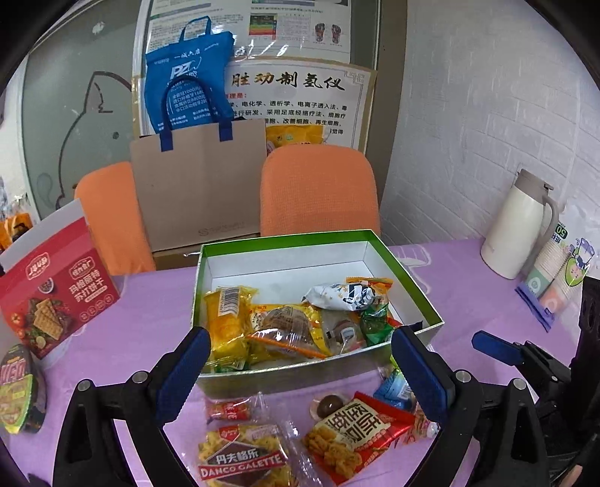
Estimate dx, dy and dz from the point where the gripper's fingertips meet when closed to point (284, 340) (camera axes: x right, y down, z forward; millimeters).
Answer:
(-16, 36, 73)

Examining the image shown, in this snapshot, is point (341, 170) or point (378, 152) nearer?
point (341, 170)

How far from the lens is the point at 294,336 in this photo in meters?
0.207

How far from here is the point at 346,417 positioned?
181 mm

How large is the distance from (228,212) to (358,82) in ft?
2.379

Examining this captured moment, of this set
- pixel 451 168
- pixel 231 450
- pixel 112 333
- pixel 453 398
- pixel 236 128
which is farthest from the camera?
pixel 451 168

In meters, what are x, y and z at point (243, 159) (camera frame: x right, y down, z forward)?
(-0.172, -0.308, 0.619)

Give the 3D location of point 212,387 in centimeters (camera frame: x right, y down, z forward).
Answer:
(-8.6, 12.0, 18.8)

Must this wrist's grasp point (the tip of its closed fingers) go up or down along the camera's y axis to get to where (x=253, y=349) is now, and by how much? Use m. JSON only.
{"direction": "down", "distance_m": 0.049}

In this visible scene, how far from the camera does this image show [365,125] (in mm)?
841

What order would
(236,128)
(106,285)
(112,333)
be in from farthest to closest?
(236,128), (106,285), (112,333)

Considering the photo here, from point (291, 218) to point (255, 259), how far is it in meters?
0.296

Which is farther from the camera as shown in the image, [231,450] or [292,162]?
[292,162]

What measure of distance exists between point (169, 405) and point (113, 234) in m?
0.826

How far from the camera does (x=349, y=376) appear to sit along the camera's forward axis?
0.805 ft

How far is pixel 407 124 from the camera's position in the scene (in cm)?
77.1

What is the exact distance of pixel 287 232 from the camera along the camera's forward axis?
0.640 metres

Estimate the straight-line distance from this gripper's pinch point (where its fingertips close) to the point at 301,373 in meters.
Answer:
0.100

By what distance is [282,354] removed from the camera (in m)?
0.206

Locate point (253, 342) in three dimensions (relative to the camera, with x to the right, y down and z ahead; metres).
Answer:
(-0.046, 0.075, 0.208)

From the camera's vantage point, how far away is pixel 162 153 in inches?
20.43

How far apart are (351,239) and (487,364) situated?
312 millimetres

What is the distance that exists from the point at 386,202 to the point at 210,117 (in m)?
0.855

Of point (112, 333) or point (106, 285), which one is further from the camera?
point (106, 285)

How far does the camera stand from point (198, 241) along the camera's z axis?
70.6 centimetres

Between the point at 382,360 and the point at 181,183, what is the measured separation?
666 millimetres

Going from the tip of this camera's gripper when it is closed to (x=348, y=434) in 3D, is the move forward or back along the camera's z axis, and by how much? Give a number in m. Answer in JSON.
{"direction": "forward", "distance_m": 0.033}
